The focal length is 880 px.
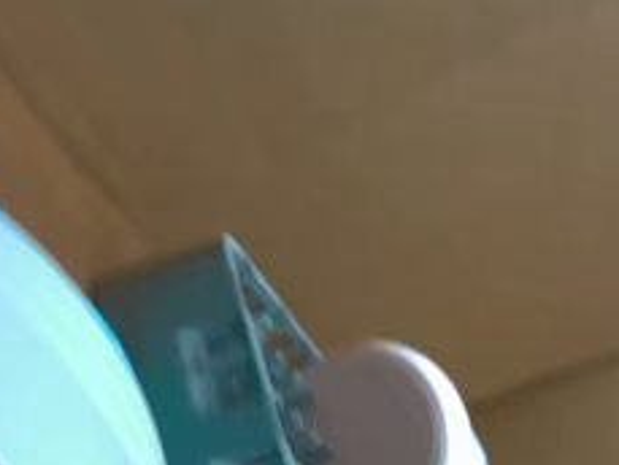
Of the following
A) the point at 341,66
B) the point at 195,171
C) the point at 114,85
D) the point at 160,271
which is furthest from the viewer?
the point at 195,171

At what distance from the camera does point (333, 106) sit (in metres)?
0.749

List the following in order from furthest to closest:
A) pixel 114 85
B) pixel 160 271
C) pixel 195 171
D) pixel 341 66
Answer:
1. pixel 195 171
2. pixel 341 66
3. pixel 114 85
4. pixel 160 271

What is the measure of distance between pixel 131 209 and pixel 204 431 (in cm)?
28.5

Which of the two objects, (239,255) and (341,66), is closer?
(239,255)

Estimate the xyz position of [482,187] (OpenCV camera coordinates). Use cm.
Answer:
(16.2, -4.1, 88.8)

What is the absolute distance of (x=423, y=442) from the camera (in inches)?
28.23

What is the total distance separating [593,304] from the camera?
1129 mm

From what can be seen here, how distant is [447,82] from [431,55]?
0.117ft

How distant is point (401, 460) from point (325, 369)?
0.109 meters

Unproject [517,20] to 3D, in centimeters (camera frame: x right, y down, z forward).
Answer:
(15.7, -16.3, 73.0)

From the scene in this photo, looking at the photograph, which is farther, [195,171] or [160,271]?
[195,171]

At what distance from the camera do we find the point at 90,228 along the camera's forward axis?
66.7cm

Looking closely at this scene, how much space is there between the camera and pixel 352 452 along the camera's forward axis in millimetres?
743

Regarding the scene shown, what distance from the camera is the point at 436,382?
0.737 m

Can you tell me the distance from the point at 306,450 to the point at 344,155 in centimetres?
26.1

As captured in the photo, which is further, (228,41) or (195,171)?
(195,171)

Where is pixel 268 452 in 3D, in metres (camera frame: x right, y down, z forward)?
(-0.026, 0.137, 0.541)

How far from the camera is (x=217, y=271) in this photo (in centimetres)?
60.7

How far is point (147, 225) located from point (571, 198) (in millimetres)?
432

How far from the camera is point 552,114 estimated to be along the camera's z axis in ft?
2.731

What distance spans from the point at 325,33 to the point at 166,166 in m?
0.173

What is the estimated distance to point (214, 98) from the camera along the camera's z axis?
2.320 feet
